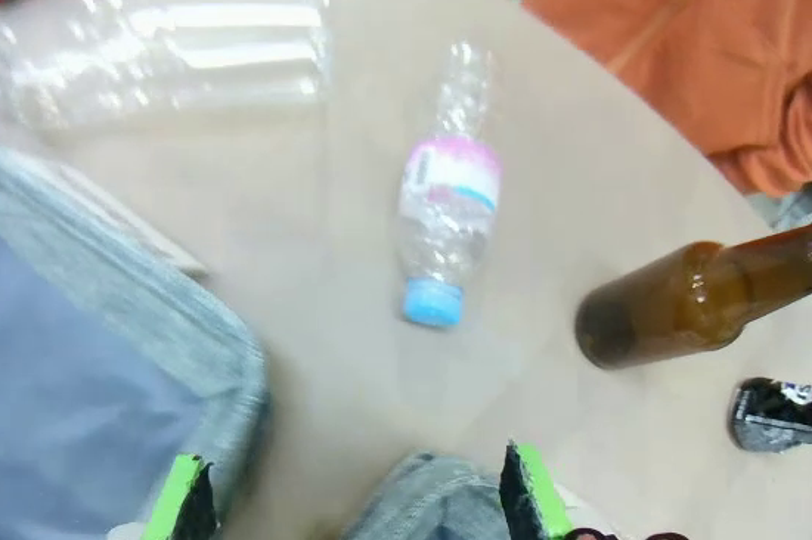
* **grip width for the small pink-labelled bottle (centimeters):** 5.4
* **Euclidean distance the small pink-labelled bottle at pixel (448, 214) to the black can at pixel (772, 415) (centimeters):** 26.9
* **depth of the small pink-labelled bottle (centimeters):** 27.9
